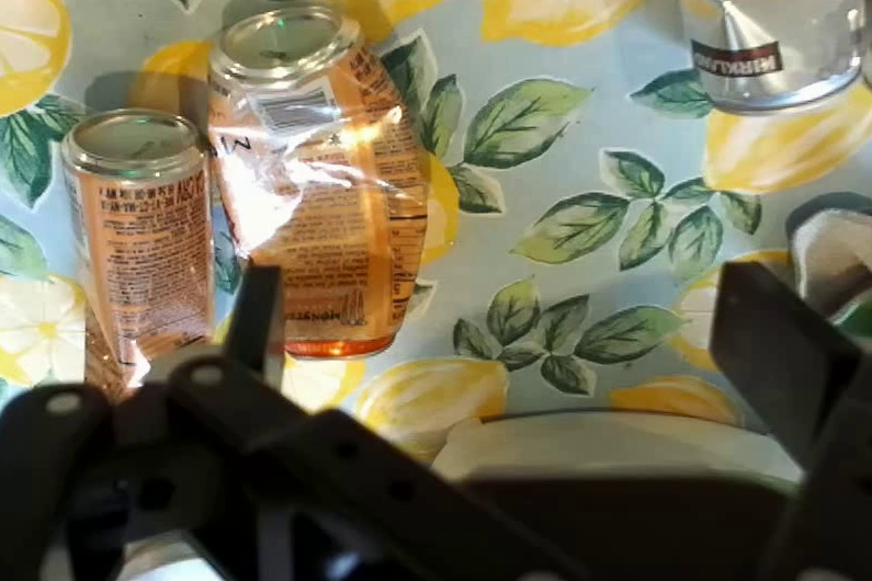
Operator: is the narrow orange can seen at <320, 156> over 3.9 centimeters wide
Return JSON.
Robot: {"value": true}
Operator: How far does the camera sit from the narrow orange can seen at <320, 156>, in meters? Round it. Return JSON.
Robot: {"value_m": 0.30}
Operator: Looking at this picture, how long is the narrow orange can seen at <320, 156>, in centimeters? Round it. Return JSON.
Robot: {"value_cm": 15}
